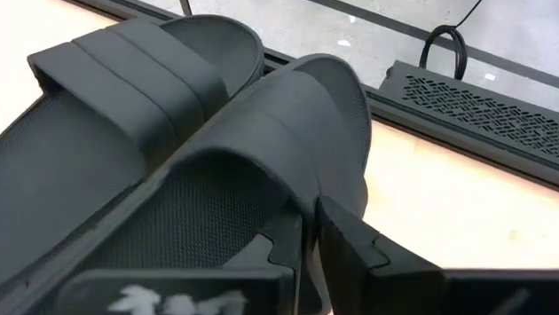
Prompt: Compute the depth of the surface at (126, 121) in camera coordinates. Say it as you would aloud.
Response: Fourteen centimetres

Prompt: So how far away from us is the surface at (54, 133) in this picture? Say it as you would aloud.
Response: Eighteen centimetres

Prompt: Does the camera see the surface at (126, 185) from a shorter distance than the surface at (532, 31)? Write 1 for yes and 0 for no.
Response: 1

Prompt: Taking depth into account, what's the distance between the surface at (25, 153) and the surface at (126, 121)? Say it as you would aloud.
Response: Nine centimetres

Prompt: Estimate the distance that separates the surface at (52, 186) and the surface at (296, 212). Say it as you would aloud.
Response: Sixteen centimetres

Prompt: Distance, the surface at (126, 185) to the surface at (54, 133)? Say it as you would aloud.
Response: Six centimetres

